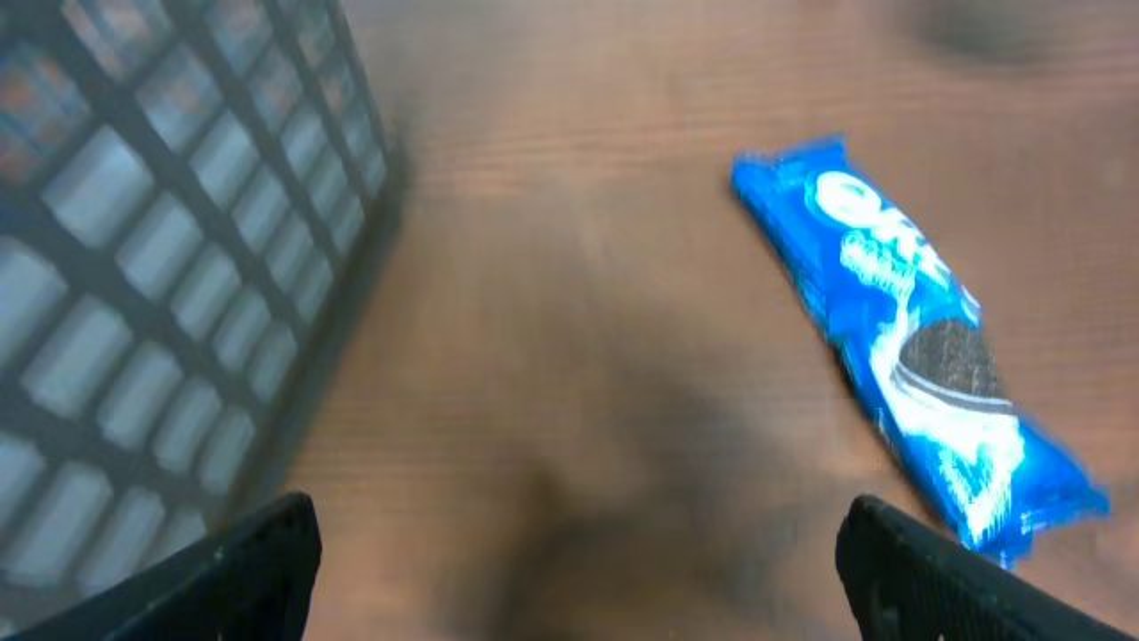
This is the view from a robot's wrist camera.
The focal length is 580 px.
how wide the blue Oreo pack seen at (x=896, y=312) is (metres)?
0.051 m
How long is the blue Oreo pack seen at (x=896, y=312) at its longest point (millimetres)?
178 mm
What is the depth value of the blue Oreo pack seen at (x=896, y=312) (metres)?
0.217 m
